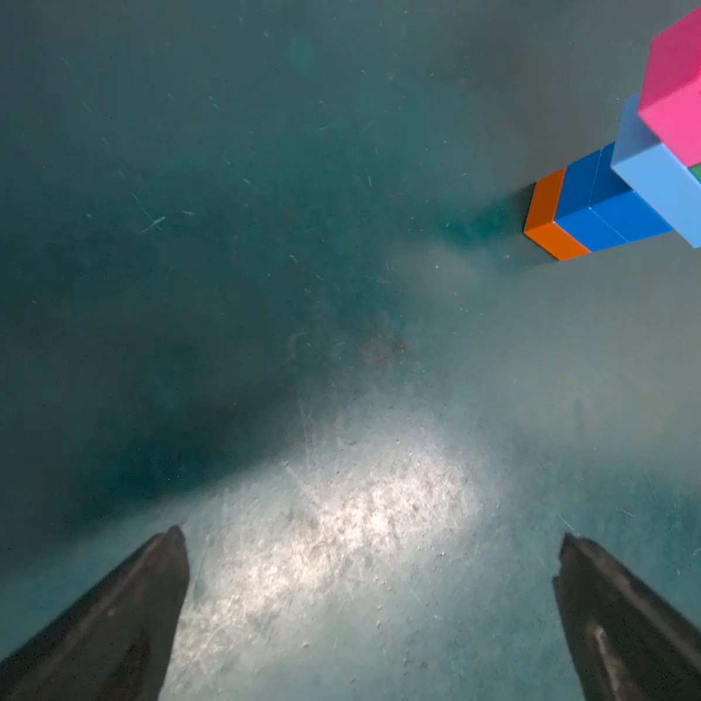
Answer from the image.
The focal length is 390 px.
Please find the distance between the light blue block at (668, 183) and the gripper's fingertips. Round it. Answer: 0.16 m
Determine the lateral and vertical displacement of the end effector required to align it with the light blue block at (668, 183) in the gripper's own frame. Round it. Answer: 0.11 m to the right, 0.07 m up
